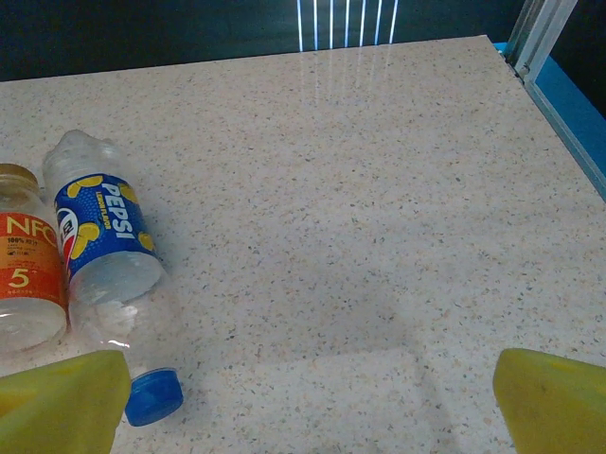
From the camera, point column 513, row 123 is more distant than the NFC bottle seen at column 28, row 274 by 131 mm.
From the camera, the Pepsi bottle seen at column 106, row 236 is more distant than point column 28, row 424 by 175 mm.
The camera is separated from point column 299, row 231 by 305 mm.
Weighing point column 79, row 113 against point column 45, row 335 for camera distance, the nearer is point column 45, row 335.
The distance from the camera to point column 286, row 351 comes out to 250 mm.
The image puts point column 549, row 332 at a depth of 250 mm.
